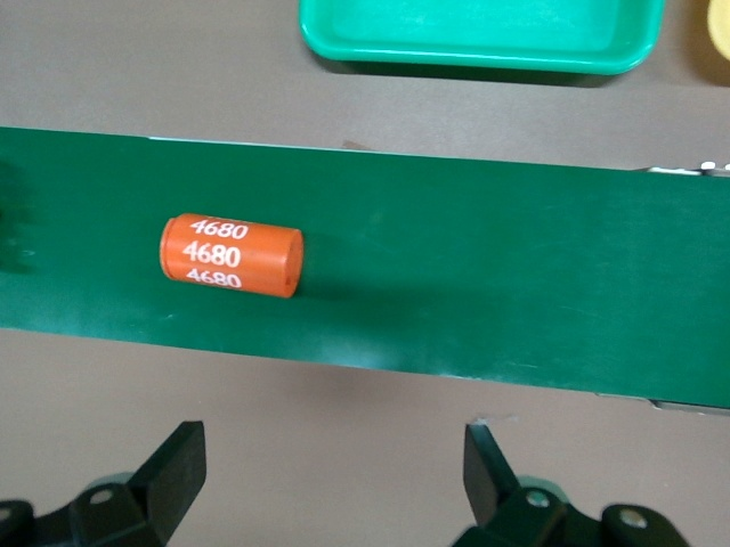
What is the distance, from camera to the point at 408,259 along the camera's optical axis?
29.6 centimetres

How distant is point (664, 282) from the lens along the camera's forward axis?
284mm

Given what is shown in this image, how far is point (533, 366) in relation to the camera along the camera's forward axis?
0.983 feet

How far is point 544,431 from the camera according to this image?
382 millimetres

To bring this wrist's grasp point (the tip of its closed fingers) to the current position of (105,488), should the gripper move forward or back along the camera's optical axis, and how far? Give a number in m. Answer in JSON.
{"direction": "back", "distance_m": 0.056}

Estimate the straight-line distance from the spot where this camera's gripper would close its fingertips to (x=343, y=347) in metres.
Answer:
0.15

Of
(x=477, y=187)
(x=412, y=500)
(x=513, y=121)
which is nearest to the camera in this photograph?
(x=477, y=187)

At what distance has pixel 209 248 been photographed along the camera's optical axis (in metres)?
0.28

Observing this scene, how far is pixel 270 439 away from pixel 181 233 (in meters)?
0.22

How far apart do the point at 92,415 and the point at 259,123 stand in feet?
1.05

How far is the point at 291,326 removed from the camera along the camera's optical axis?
31.1cm

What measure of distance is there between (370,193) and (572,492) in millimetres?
321

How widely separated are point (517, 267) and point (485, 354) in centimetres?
6.3

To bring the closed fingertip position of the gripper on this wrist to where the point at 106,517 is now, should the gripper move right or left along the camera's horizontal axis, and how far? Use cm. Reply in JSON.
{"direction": "left", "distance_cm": 4.8}

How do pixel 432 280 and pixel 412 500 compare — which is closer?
pixel 432 280

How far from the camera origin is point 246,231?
0.919 ft

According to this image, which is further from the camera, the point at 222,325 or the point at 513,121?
the point at 513,121

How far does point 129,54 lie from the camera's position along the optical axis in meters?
0.36

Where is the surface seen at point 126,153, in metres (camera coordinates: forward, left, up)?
(0.302, 0.167, 0.084)

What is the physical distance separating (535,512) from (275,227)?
22.9cm

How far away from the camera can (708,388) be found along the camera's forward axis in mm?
293

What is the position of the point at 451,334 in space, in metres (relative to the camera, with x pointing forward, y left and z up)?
(0.301, -0.057, -0.040)

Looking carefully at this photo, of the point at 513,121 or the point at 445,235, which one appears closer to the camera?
the point at 445,235

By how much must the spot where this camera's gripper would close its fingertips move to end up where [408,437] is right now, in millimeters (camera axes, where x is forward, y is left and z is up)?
(231, -47, -85)

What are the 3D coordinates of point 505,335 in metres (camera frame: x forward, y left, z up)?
(0.298, -0.093, -0.041)

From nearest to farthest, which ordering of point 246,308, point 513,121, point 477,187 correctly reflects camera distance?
point 477,187 → point 246,308 → point 513,121

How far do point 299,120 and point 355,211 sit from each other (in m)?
0.11
